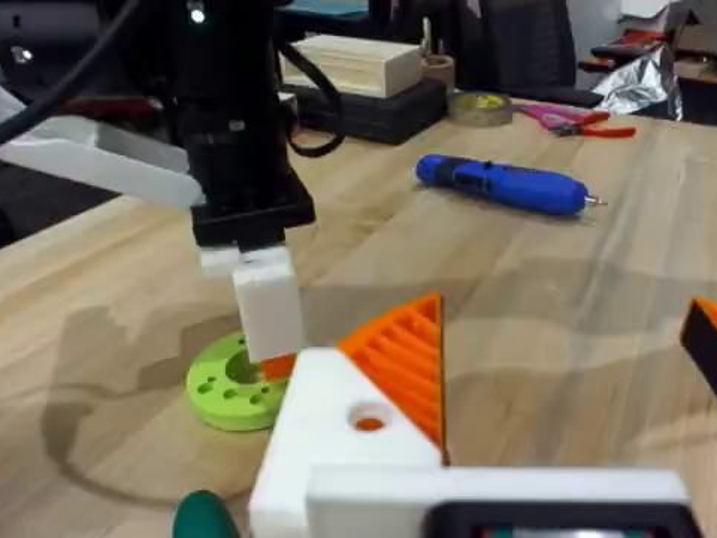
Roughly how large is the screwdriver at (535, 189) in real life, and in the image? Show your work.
Actual size ≈ 22.4 cm
Edge pixels: (418, 166), (605, 204)
Apparent size = √((605 - 418)² + (204 - 166)²) = 191 px
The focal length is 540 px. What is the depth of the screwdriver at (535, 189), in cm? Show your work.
Distance from the camera = focal length · actual size / apparent size = 540 · 22.4 / 191 = 63.3 cm
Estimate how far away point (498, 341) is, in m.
0.433
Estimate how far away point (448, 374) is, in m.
0.402
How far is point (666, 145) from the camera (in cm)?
79.8
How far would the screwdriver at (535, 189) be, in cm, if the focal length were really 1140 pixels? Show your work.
Distance from the camera = focal length · actual size / apparent size = 1140 · 22.4 / 191 = 133.7 cm
